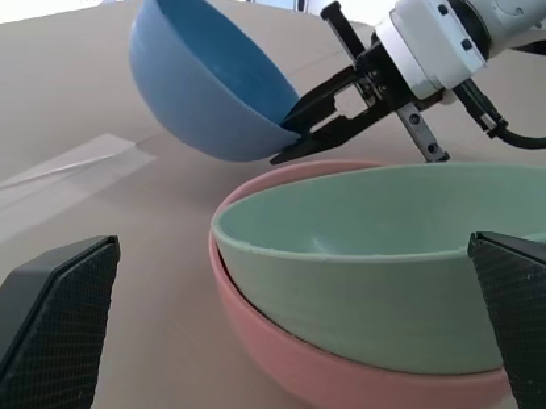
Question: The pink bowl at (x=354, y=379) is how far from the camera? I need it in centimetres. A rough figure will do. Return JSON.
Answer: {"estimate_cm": 16}

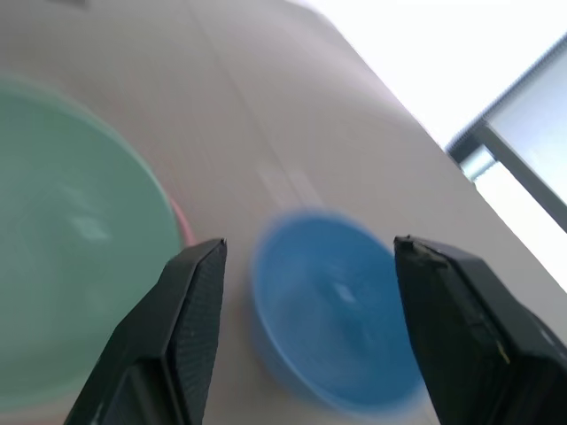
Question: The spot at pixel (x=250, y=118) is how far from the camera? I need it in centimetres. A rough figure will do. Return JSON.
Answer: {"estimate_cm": 40}

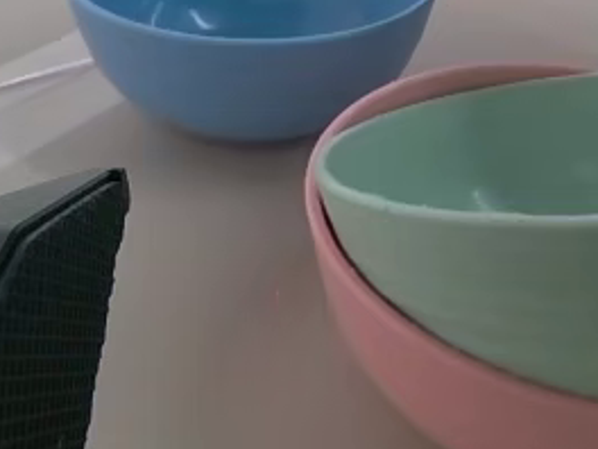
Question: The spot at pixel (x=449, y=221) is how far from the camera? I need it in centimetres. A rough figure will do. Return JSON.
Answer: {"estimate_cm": 16}

